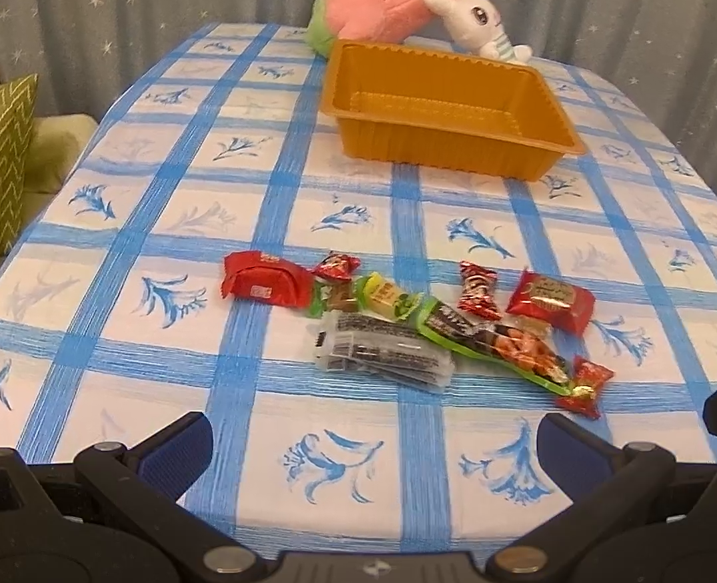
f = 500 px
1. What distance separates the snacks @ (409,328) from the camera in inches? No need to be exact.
12
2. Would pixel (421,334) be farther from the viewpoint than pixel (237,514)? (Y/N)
Y
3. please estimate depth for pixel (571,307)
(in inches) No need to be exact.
13
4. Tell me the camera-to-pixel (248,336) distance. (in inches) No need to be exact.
13
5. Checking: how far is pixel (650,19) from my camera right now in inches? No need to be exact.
32
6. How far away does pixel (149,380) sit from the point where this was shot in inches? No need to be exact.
11
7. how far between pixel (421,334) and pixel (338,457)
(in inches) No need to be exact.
4
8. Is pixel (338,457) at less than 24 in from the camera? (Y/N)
Y
